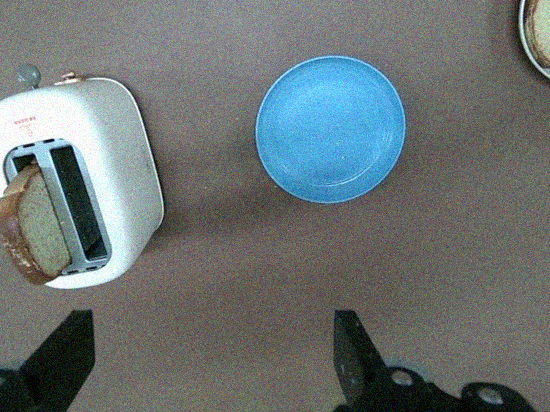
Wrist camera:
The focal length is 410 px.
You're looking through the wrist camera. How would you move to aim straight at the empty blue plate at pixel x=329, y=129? The lateral and vertical move bringing the gripper in line with the empty blue plate at pixel x=329, y=129 is 13.0 cm right and 7.4 cm up.
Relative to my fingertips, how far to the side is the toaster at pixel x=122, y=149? The left-right offset of the toaster at pixel x=122, y=149 with respect to the end effector is 12.3 cm left.
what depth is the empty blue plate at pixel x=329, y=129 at In this image, the depth of the empty blue plate at pixel x=329, y=129 is roughly 55.5 cm.
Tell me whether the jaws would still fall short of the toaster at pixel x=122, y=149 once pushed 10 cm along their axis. yes
